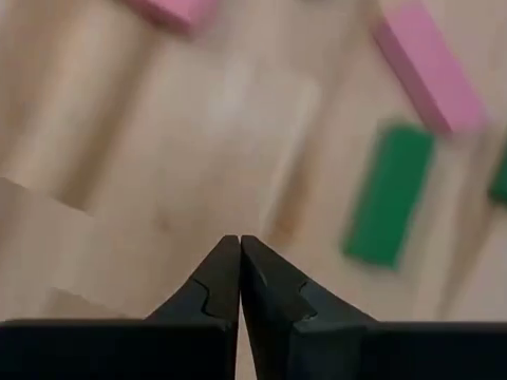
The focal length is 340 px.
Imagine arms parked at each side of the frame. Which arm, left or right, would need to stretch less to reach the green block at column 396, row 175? Right.
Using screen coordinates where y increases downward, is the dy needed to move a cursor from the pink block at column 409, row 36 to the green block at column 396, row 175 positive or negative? Positive.
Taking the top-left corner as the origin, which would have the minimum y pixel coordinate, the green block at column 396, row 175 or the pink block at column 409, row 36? The pink block.
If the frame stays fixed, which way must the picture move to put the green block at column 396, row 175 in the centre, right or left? Left.
